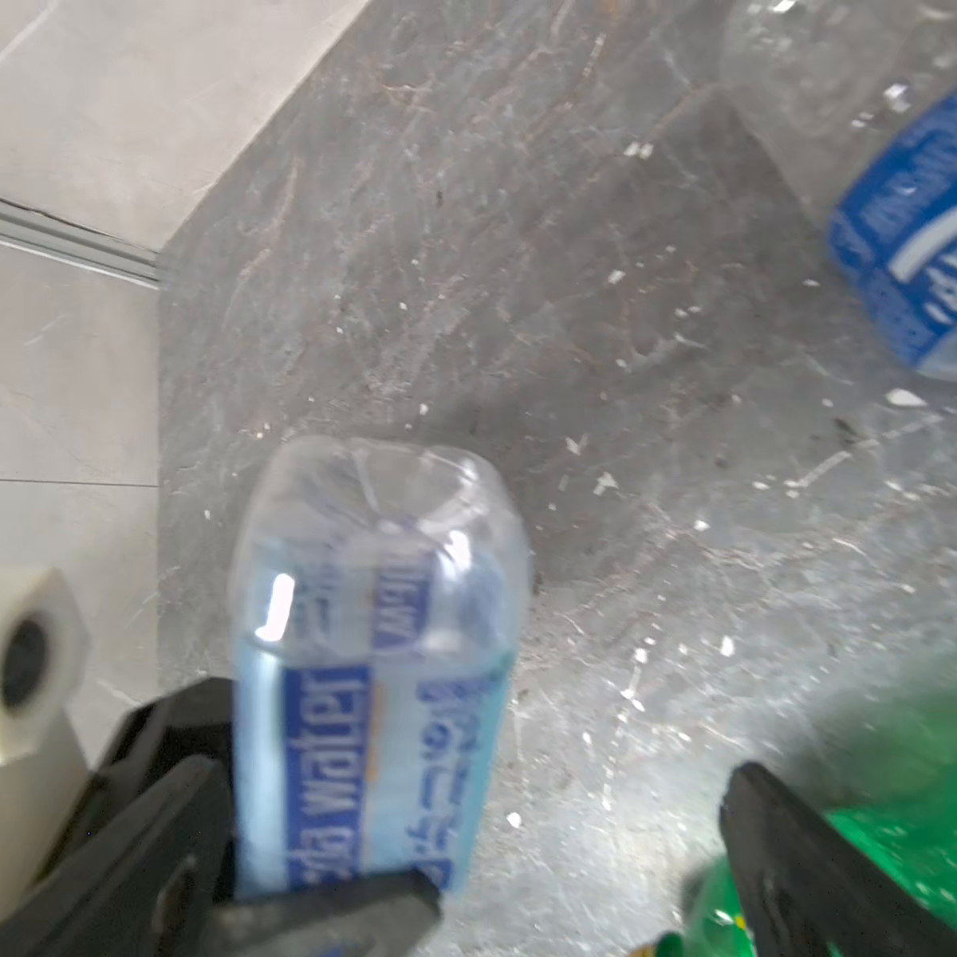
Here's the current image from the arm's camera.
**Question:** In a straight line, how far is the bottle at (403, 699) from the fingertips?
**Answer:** ~1.8 cm.

